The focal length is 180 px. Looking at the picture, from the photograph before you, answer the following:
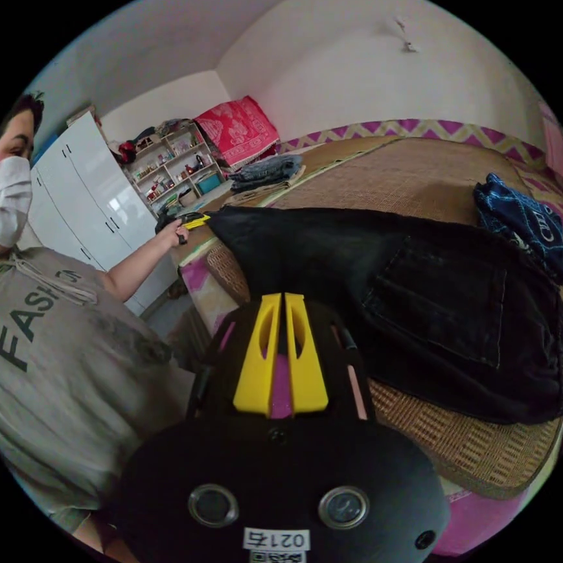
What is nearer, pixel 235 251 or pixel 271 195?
pixel 235 251

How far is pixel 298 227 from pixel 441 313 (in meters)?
0.468

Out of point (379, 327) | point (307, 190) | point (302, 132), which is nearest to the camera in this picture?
point (379, 327)

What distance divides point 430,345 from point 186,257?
0.942 meters

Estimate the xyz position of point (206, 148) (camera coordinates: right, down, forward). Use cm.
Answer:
(-134.1, -243.1, 268.5)

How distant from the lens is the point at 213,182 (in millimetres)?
3026

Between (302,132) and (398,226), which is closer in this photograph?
(398,226)

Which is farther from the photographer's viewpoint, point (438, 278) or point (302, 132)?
point (302, 132)

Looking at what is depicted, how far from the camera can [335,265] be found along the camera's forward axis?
0.384 metres

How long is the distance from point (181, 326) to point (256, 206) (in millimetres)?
711

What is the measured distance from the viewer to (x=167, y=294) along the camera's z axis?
2927 mm

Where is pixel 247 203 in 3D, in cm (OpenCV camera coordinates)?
(-19.8, -45.3, 100.5)

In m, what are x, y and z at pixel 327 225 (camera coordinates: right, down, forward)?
(0.136, -0.169, 0.522)

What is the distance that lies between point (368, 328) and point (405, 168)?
0.935m

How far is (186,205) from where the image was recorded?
2.871 meters

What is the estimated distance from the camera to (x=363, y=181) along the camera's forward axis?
28.30 inches

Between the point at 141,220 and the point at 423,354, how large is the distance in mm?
3157

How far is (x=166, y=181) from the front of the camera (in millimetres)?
2611

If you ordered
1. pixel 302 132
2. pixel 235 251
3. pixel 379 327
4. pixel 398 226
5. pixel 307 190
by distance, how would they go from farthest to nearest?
1. pixel 302 132
2. pixel 307 190
3. pixel 235 251
4. pixel 398 226
5. pixel 379 327

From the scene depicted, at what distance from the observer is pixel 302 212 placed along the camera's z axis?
657 millimetres

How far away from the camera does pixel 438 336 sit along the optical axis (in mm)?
189

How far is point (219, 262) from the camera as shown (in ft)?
2.049

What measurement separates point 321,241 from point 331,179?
1.951 feet
